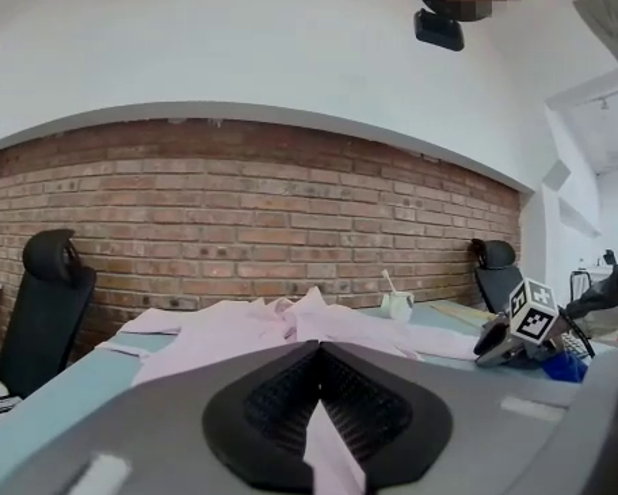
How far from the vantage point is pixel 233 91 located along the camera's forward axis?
1.724 feet

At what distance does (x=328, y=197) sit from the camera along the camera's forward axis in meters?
0.745

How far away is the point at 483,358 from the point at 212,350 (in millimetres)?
556

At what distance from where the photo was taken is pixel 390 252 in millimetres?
805

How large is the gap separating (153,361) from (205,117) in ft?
2.394

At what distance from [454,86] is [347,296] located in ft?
3.892

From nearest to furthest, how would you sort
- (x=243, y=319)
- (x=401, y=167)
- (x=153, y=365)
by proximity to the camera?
1. (x=153, y=365)
2. (x=243, y=319)
3. (x=401, y=167)

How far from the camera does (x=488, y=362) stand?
0.291 meters

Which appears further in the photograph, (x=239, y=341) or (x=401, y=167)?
(x=401, y=167)

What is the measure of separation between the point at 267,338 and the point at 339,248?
43.1cm

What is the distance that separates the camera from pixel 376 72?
634mm

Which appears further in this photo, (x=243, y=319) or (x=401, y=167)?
(x=401, y=167)

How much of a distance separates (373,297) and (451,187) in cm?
70.3

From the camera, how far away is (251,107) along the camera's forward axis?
1.846ft

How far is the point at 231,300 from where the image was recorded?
0.669m

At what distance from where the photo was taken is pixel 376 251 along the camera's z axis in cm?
78.9

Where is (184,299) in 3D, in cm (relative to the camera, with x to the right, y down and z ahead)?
(-42.4, 17.7, 63.4)

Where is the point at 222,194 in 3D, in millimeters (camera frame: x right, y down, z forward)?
(-295, -180, 662)

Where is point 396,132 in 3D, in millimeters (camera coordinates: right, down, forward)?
(320, -425, 655)

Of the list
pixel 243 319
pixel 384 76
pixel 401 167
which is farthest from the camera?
pixel 401 167

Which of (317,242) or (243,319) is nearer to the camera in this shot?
(243,319)

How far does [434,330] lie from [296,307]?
0.419m

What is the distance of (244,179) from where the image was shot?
67.8cm
